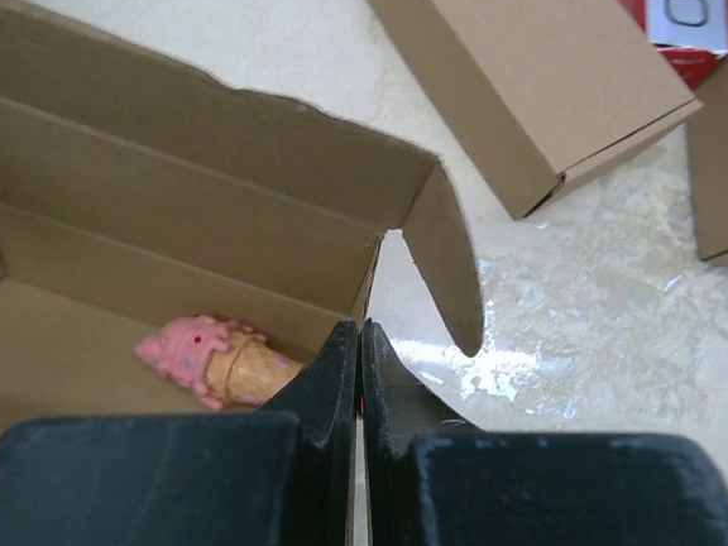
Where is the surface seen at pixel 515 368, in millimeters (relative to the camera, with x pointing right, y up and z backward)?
(79, -50, -261)

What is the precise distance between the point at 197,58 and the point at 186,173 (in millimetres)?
176

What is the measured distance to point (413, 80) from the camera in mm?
302

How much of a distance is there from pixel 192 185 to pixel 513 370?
0.185m

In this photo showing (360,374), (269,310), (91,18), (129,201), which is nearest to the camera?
(360,374)

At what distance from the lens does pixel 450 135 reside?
294 mm

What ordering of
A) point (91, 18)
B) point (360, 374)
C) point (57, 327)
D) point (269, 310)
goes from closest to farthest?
point (360, 374) → point (269, 310) → point (57, 327) → point (91, 18)

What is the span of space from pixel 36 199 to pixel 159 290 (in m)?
0.060

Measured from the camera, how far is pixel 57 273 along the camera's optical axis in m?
0.230

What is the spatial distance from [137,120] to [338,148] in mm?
59

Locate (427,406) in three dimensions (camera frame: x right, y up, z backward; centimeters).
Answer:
(1.1, -2.3, -8.5)

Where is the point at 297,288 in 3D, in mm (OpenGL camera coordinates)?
(-26, -6, -198)

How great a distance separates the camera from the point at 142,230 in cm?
18.8

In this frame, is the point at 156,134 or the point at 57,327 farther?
the point at 57,327

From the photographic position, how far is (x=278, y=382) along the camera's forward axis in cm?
20.8

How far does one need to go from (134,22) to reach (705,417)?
39.6 centimetres

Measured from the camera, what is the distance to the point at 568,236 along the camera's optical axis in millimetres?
283

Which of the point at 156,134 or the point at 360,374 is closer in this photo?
the point at 360,374

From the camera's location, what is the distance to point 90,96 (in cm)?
13.6

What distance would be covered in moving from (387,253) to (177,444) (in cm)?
24.1

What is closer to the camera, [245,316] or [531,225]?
[245,316]

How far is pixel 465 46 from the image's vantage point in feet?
0.820

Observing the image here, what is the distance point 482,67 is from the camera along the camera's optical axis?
24.7 centimetres
